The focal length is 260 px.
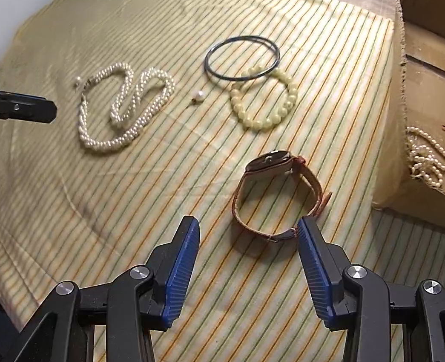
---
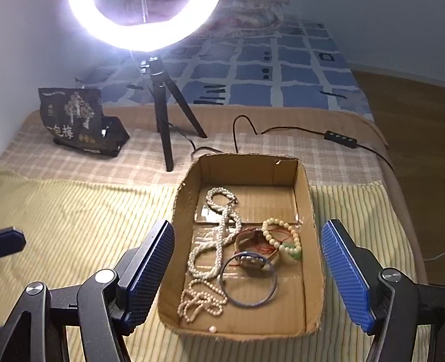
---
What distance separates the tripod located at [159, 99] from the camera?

The tripod located at [159, 99] sits about 43.2 cm away.

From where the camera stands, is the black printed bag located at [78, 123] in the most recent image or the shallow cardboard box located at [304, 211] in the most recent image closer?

The shallow cardboard box sits closer.

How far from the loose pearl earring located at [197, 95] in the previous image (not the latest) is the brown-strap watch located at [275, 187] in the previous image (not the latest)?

I'd say 10.2 cm.

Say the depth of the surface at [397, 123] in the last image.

Roughly 106.2 cm.

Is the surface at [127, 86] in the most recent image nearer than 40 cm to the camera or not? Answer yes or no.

No

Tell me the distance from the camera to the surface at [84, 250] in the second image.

Roughly 37.1 cm.

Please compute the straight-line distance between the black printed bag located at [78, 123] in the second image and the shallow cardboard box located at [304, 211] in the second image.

46.7 cm

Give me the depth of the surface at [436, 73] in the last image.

Its depth is about 128.0 cm.

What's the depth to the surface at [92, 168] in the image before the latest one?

Looks like 21.3 cm.

